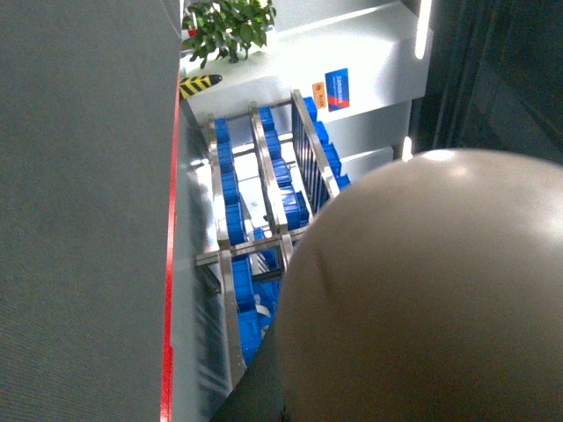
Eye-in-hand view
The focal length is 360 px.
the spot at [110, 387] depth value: 33.2 centimetres
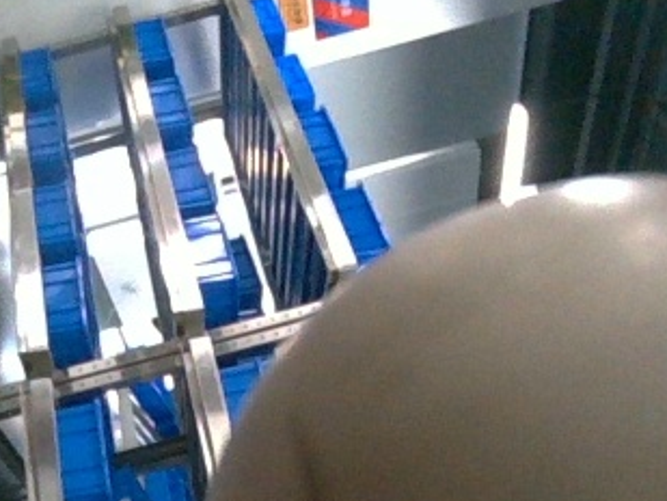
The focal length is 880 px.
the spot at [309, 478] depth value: 8.2 centimetres
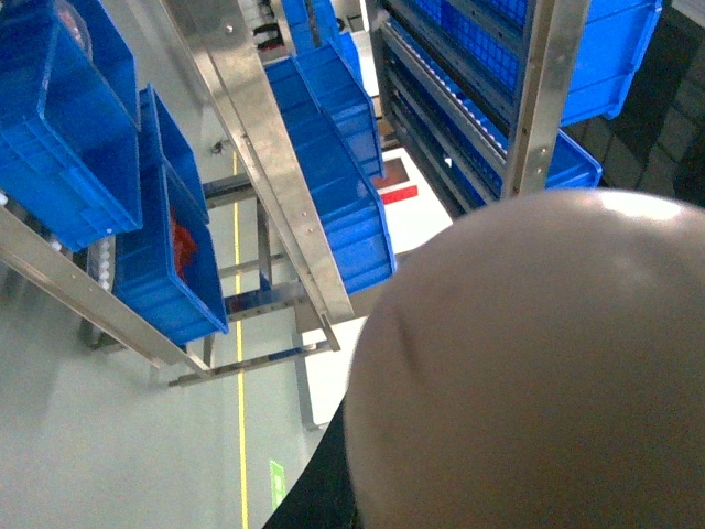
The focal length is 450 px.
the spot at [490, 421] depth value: 6.7 centimetres
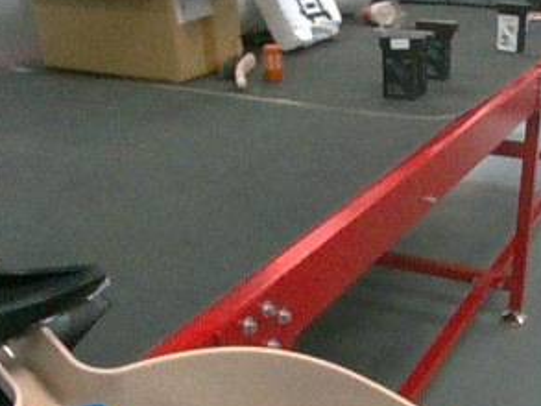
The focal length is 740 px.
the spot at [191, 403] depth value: 32.6 centimetres
